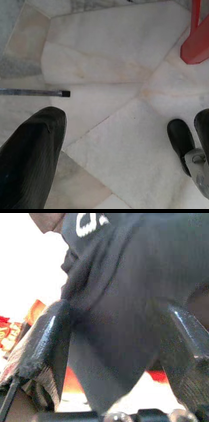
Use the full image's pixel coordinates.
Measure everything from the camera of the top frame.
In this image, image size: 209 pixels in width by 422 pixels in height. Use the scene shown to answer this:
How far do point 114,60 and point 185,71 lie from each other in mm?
236

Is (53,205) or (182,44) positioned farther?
(53,205)

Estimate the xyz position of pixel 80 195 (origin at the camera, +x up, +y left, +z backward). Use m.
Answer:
(-0.330, 0.086, -0.743)

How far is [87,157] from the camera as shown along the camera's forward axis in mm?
728

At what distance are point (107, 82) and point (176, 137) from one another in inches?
11.35

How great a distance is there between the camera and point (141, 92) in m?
0.675

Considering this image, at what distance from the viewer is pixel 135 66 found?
2.213 feet

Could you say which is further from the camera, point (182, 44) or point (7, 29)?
point (7, 29)

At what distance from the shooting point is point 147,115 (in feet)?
2.217

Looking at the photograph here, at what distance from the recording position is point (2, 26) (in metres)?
0.772

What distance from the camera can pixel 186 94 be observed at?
0.646 metres

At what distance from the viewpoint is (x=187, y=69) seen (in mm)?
641

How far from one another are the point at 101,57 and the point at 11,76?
344 mm

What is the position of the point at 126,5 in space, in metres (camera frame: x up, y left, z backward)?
(0.327, -0.074, -0.671)

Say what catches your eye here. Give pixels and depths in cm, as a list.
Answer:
- thin metal rod (10, 91): 59.2 cm

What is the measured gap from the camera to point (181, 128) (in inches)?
24.99

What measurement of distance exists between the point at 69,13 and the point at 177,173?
0.655 meters
